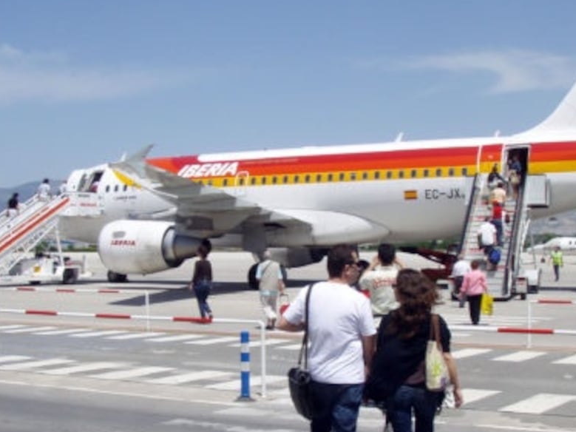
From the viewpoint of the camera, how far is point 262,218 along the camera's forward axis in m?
28.8

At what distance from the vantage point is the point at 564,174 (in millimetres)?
25654

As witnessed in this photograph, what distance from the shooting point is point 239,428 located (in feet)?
31.5

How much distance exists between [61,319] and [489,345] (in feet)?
34.4

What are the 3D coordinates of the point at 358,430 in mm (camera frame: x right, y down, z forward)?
(685, 2095, 9505)

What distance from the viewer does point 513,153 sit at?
86.6ft

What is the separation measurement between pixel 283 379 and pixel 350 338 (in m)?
6.51

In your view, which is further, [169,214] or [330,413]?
[169,214]

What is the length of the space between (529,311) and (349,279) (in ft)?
30.4

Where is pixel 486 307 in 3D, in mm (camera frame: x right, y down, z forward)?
(3768, 1736, 18554)

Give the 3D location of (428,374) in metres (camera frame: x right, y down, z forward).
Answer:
(0.91, 1.03, 6.31)

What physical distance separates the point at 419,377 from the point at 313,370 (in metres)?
0.70

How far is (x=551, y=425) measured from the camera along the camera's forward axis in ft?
31.3

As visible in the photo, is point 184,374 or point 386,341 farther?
point 184,374

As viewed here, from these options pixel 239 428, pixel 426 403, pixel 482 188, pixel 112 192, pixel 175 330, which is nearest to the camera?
pixel 426 403

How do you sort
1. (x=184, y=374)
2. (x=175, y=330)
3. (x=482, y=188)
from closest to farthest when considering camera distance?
(x=184, y=374) < (x=175, y=330) < (x=482, y=188)

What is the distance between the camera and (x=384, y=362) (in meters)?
6.34

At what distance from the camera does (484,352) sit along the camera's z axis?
49.7 feet

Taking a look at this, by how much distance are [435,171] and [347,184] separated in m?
2.78

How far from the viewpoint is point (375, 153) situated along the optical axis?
93.1 feet

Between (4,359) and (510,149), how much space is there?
1570 centimetres

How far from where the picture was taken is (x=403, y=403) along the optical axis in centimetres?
630

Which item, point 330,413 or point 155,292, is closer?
point 330,413
